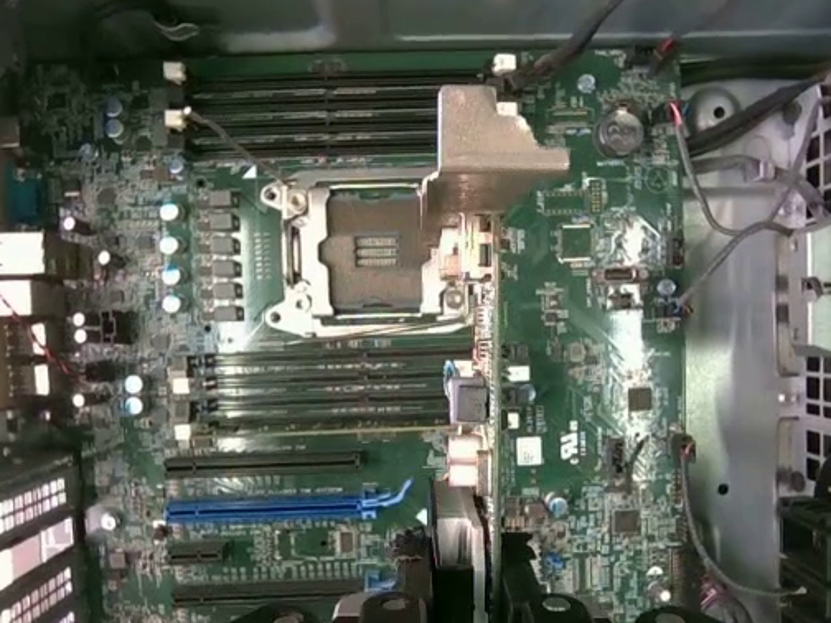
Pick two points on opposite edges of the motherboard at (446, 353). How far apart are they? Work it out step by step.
Physical size: about 30.1 cm
Endpoints: (15, 374), (681, 343)
Apparent size = sqrt((681 - 15)^2 + (374 - 343)^2) = 667 px
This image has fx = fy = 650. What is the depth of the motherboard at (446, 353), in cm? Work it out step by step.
Depth = focal length * physical size / apparent size = 650 * 30.1 / 667 = 29.3 cm
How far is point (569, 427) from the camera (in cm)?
30.5
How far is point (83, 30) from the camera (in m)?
0.266
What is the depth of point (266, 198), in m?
0.295
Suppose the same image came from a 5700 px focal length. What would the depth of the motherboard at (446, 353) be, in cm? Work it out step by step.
Depth = focal length * physical size / apparent size = 5700 * 30.1 / 667 = 257.2 cm
